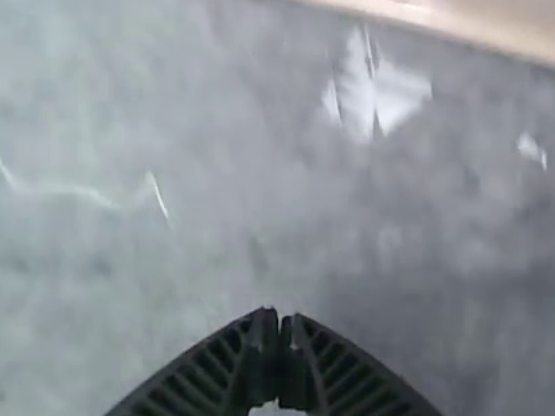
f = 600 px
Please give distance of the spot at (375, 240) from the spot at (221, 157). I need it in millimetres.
47 mm
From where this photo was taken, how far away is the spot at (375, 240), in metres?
0.151 m
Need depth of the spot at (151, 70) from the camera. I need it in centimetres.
17.6 cm
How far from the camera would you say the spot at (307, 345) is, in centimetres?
11.8 cm
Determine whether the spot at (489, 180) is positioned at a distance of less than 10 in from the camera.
yes
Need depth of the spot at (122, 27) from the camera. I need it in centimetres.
18.2 cm
